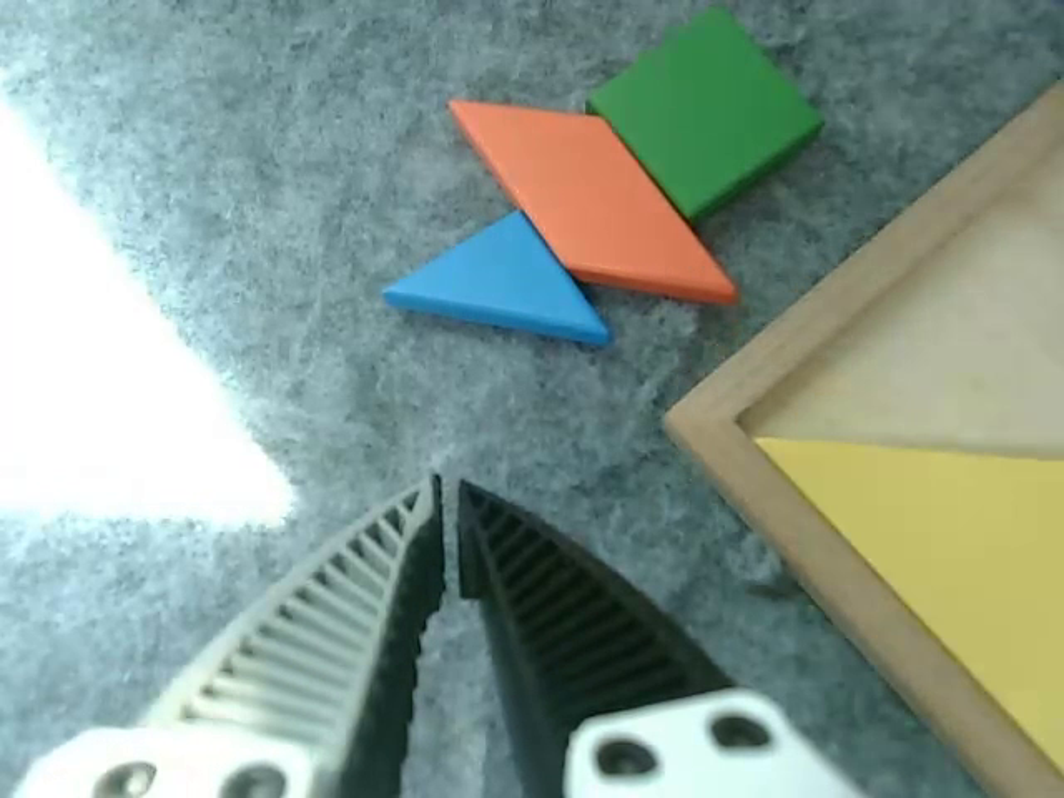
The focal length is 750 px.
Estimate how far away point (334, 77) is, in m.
0.159
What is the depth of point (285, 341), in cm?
14.6
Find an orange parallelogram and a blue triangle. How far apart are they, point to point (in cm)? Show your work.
Orange parallelogram: pixel (591, 200), depth ≈ 14.2 cm
Blue triangle: pixel (499, 283), depth ≈ 13.8 cm
Gap across the image ≈ 2.4 cm
Depth gap = 14.2 − 13.8 = 0.4 cm
Distance = √(gap across the image² + depth gap²) = √(2.4² + 0.4²) = 2.4 cm
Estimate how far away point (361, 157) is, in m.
0.155
